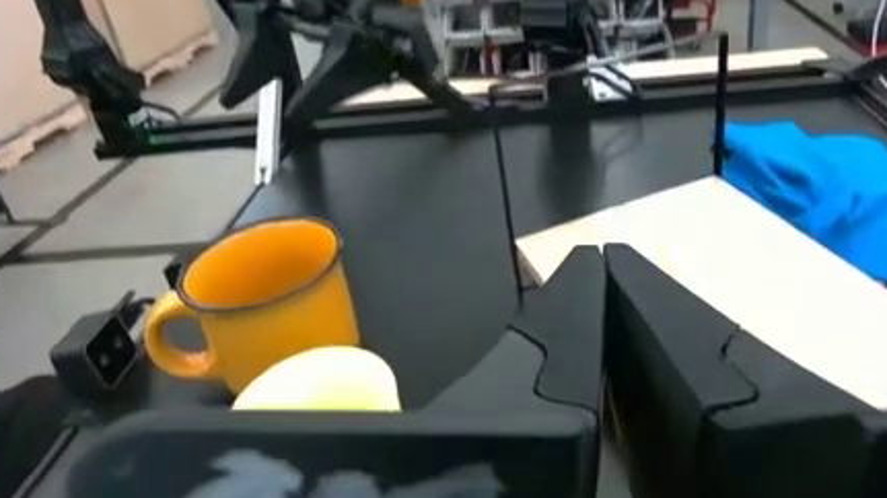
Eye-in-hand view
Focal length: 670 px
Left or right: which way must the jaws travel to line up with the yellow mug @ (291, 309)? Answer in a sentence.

To reach the yellow mug @ (291, 309), the hand has to go left.

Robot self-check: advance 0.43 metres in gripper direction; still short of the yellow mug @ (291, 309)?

No

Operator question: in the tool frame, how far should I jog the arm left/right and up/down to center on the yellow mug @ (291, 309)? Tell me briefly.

Move the gripper 0.170 metres left and 0.186 metres down.

